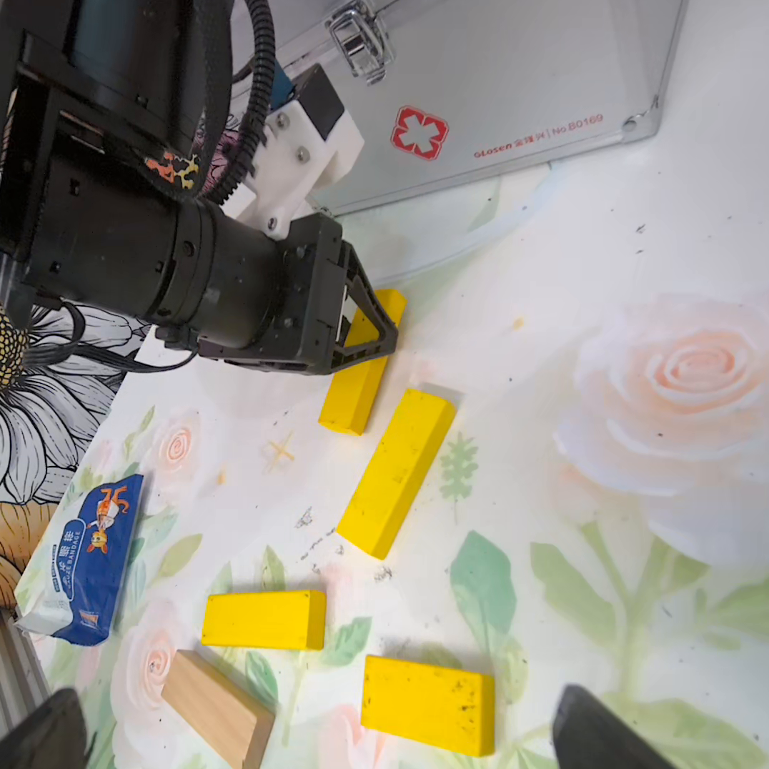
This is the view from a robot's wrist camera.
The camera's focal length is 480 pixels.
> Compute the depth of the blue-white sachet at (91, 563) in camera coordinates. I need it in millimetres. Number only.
425
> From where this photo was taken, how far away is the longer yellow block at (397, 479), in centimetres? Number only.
27.2
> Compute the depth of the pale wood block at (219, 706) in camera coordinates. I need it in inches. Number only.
11.5
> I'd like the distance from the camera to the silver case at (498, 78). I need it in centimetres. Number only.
26.8
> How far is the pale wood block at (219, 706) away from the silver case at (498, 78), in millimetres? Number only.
377
